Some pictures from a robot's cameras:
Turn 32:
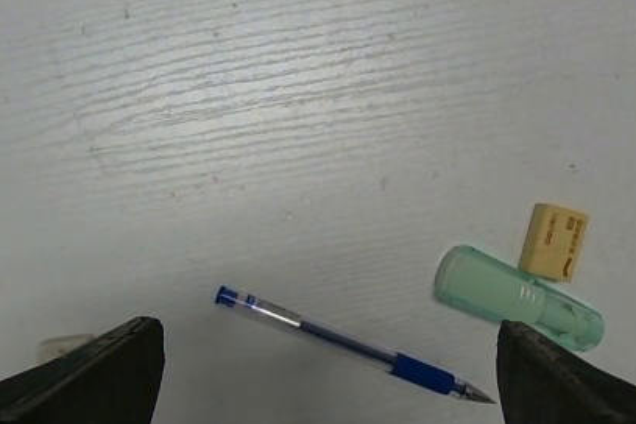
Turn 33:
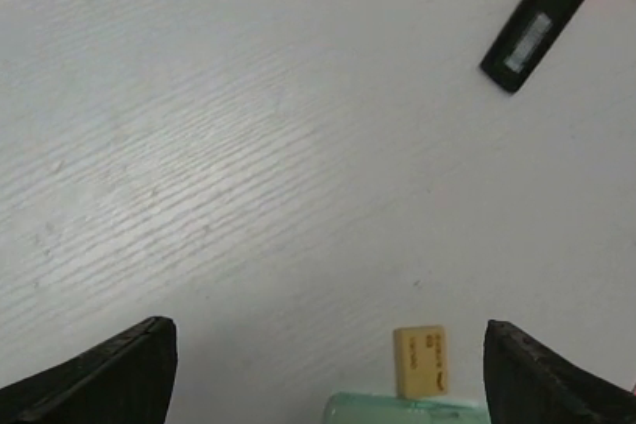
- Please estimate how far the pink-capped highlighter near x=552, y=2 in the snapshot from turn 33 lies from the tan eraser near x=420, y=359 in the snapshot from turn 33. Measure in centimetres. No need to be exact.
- Estimated: 19 cm.
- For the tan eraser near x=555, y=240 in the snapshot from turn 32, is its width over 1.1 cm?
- Yes
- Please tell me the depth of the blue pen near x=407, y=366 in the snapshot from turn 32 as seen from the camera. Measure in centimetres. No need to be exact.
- Around 28 cm.
